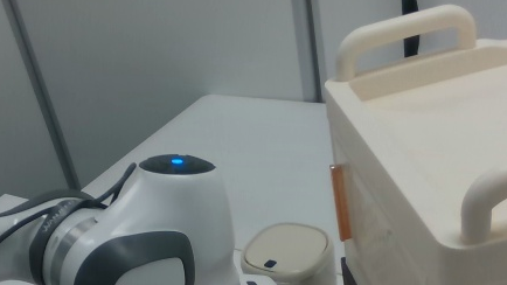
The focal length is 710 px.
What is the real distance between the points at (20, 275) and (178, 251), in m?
0.166
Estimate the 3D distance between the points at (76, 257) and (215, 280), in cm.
13.8
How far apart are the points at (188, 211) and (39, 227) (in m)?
0.141
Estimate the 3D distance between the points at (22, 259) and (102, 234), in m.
0.110
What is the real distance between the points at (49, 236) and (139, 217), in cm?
8.8
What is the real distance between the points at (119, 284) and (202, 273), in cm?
9.5
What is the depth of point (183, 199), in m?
0.612
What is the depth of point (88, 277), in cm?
57.9
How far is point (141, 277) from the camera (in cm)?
58.8
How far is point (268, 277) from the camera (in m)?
0.733
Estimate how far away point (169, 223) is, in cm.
61.1
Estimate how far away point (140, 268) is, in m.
0.584
